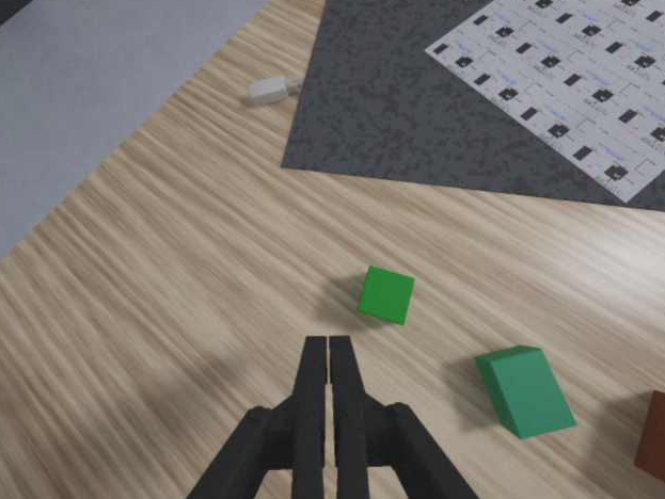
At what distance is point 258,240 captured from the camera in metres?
0.21

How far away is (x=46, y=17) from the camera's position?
4.310ft

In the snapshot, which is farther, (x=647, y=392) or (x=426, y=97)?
(x=426, y=97)

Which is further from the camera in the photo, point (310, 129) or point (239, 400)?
point (310, 129)

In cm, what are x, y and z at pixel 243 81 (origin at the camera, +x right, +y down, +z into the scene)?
(-9.1, -17.2, 25.7)

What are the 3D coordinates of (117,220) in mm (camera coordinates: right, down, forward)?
(-196, -27, 228)

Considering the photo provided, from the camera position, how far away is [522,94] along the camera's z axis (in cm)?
21.9

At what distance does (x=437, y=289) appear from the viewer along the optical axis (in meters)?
0.18

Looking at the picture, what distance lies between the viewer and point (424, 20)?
0.25 metres

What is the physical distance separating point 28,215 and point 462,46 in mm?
1525

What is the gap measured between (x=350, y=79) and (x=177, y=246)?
222mm

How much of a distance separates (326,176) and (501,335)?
17.8 cm

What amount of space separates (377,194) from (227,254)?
0.13 m

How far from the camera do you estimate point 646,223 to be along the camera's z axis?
0.18 metres

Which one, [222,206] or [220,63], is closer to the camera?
[222,206]

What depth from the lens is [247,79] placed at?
25.7 cm

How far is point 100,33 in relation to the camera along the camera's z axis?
1.24 meters
